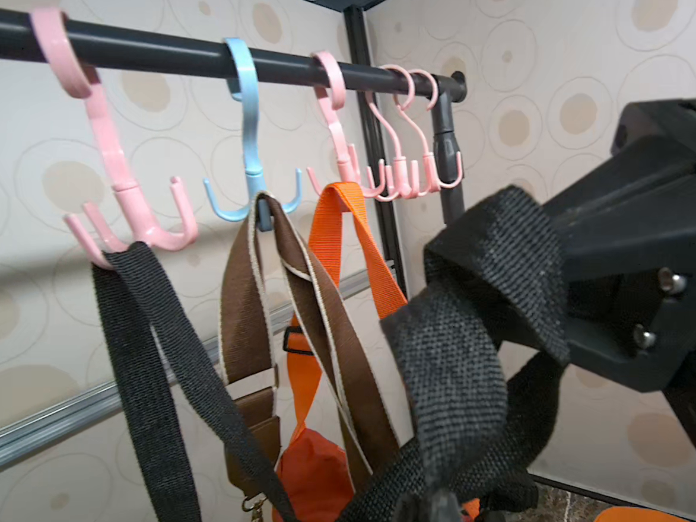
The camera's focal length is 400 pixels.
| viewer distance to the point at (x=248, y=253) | 28.8 cm |
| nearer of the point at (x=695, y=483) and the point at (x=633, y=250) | the point at (x=633, y=250) |
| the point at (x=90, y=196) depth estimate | 56.7 cm |
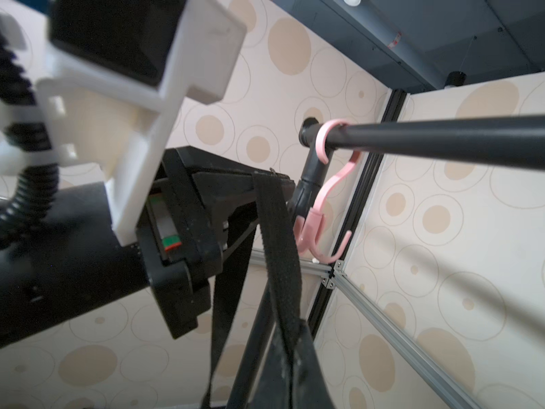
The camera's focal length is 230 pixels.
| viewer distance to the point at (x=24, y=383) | 52.4 cm |
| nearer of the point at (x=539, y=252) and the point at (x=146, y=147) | the point at (x=146, y=147) |
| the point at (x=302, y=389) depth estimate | 6.3 cm |
